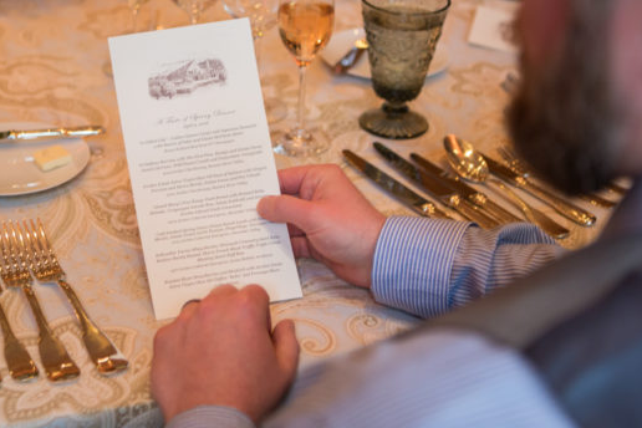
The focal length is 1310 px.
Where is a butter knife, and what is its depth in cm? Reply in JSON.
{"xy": [15, 134], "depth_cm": 119.0}
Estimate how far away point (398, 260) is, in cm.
100.2
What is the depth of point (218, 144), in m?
1.049
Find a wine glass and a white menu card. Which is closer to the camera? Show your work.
Wine glass: at (306, 25), depth ~ 120.6 cm
White menu card: at (199, 163), depth ~ 104.3 cm
Depths: 104.3 < 120.6
Answer: white menu card
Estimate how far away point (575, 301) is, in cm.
76.0
